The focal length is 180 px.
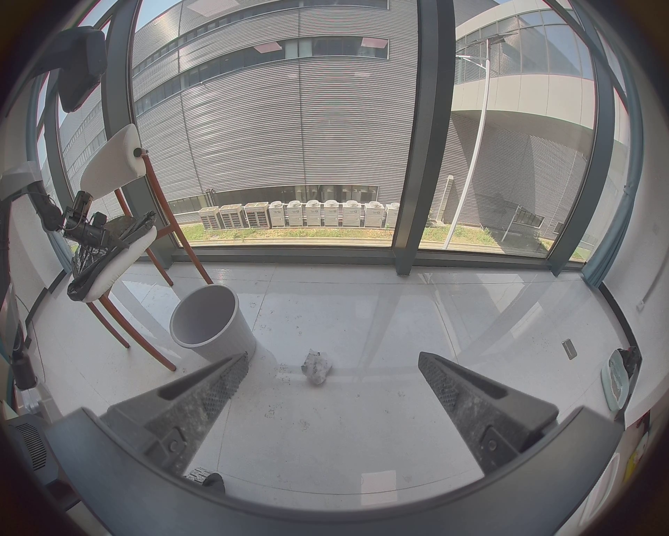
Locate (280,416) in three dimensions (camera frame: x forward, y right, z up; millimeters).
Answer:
(442, -160, -443)

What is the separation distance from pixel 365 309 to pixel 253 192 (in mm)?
769

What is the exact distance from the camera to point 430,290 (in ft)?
2.706

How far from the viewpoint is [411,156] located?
0.662 meters

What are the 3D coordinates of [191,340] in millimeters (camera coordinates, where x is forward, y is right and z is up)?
(471, -461, -231)

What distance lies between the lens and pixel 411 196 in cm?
70.7

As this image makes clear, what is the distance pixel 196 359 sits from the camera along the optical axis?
1.601 feet

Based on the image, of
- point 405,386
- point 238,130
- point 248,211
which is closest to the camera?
point 405,386

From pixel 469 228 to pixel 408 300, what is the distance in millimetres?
598

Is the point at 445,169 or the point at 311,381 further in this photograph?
the point at 445,169

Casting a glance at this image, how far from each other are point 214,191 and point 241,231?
0.877 ft

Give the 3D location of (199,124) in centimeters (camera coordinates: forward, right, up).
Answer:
(57.1, -62.2, 66.8)

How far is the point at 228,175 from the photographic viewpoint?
0.752m

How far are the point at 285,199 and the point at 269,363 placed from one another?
723 mm

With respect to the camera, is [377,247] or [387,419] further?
[377,247]

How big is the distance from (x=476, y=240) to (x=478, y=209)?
0.211 meters

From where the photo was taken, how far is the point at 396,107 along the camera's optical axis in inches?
21.77

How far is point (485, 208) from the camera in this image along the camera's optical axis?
79.8 centimetres

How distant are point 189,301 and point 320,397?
20.56 inches

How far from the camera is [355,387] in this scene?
20.25 inches

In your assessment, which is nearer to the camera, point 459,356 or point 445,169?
point 459,356

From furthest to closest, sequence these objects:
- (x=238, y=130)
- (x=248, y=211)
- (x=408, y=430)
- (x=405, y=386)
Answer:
(x=248, y=211) > (x=238, y=130) > (x=405, y=386) > (x=408, y=430)

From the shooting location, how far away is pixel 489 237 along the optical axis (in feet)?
2.977
